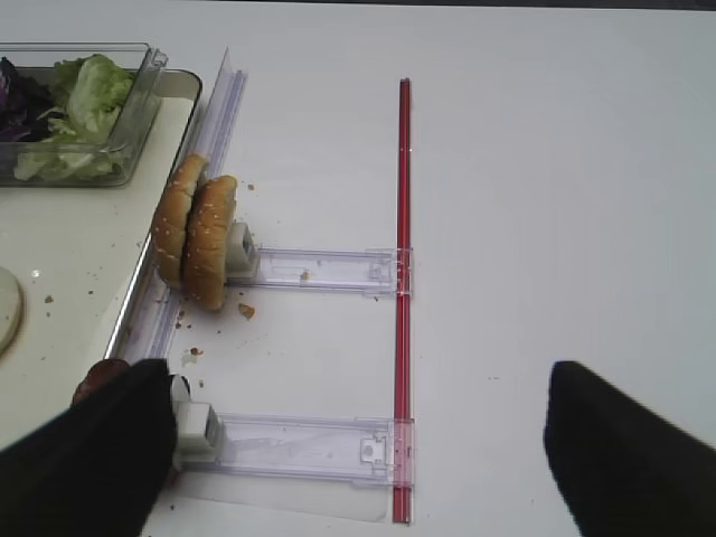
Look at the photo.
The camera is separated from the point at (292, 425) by 32.9 cm.
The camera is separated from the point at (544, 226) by 41.7 cm.
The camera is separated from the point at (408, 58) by 54.6 cm.
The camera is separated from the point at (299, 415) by 33.2 cm.
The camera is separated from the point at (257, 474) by 31.2 cm.
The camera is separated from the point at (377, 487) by 30.7 cm.
